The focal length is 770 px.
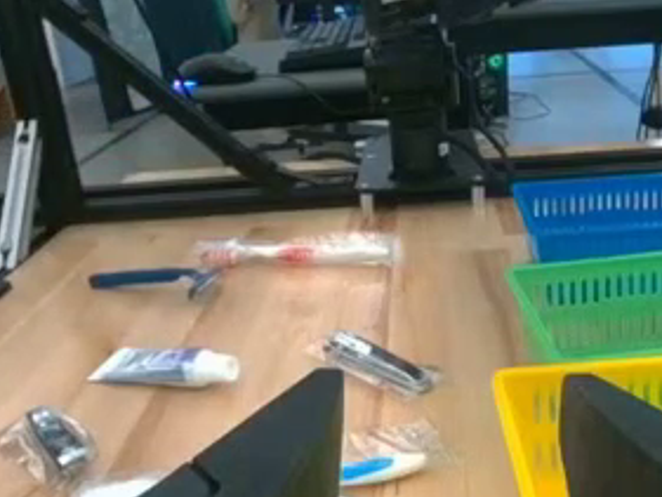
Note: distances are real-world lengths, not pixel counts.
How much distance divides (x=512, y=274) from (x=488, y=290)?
115mm

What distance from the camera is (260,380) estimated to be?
461mm

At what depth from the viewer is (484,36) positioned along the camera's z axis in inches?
40.74

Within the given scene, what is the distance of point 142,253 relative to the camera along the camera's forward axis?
691 mm

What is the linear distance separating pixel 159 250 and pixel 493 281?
0.306m

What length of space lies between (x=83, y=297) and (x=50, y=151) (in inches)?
8.44

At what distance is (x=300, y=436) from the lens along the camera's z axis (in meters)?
0.081

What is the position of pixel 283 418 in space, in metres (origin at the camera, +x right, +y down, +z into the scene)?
(-0.005, 0.019, 0.086)

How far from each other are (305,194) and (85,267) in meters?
0.214

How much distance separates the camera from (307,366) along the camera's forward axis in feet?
1.539

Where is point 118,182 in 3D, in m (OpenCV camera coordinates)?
(-0.226, -0.071, 0.847)

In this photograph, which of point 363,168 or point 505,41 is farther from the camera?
point 505,41

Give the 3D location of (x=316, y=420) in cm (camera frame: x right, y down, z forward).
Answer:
(-0.1, 1.9, 8.6)

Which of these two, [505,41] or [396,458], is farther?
[505,41]

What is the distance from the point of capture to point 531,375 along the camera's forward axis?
12.88 inches

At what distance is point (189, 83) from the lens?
1.110 m

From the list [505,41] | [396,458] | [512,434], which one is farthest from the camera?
[505,41]

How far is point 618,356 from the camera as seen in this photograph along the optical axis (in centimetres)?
43.9

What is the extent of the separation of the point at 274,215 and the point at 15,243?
23.2 cm

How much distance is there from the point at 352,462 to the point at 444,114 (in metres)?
0.436

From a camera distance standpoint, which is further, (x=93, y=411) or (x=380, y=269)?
(x=380, y=269)

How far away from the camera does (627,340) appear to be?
0.440 metres

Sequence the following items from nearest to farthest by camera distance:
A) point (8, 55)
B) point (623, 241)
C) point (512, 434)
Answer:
point (512, 434) → point (623, 241) → point (8, 55)
